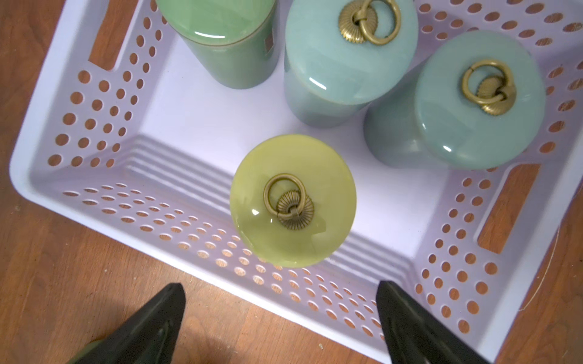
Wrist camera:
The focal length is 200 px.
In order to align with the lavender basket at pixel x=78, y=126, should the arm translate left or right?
Left
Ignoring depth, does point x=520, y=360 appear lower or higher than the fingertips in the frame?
Lower
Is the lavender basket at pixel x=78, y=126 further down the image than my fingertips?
No
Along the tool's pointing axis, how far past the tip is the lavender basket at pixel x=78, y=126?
8.6 centimeters
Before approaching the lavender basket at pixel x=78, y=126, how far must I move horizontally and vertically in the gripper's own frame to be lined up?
15.0 centimeters to the left, 5.4 centimeters up
